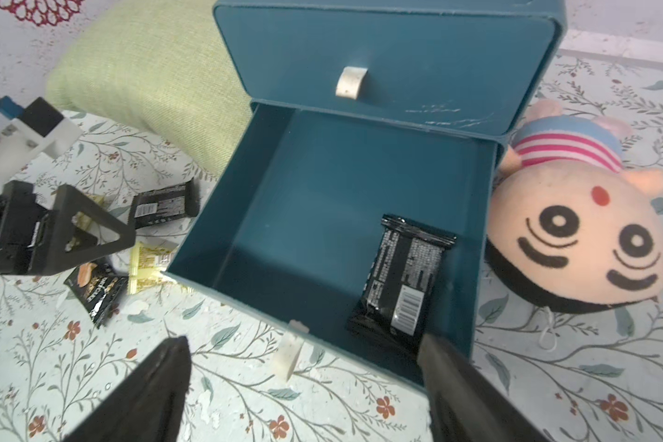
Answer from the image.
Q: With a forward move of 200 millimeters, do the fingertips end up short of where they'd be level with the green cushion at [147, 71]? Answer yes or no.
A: yes
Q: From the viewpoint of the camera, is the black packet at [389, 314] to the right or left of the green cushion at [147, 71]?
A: right
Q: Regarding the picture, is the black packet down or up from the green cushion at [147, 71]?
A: down
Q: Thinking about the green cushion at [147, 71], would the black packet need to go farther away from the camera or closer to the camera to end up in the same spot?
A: farther
